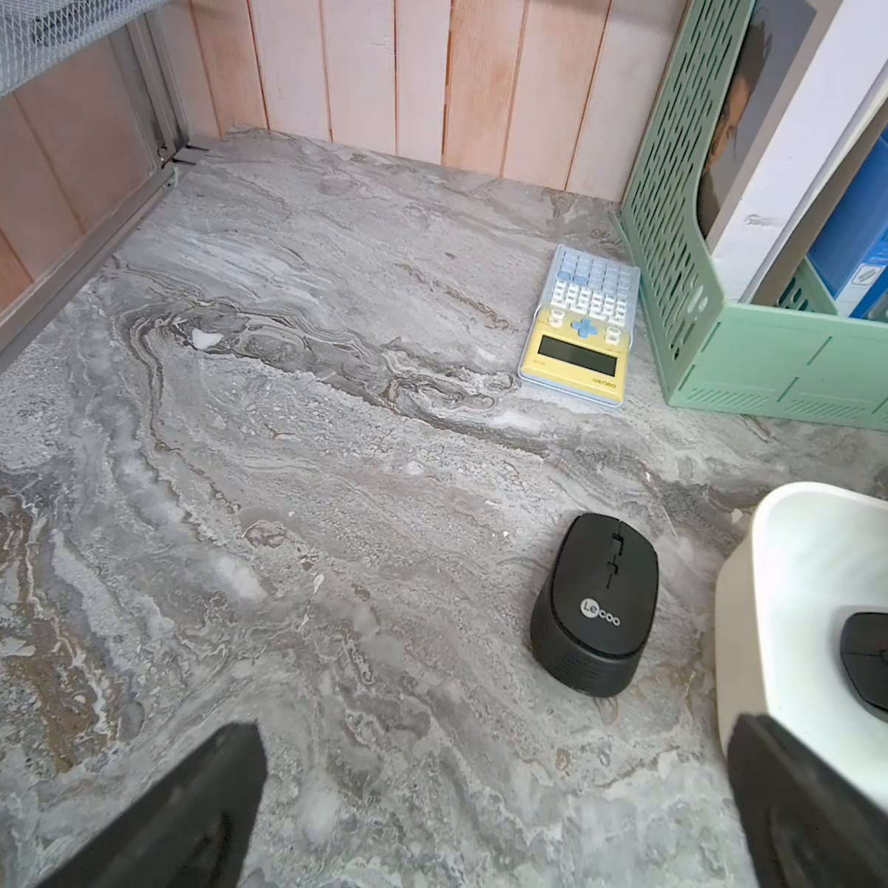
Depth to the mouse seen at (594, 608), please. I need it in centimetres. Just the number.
24.4
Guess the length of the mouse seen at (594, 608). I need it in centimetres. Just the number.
8.8
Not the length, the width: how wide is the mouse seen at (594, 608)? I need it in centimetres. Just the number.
5.6
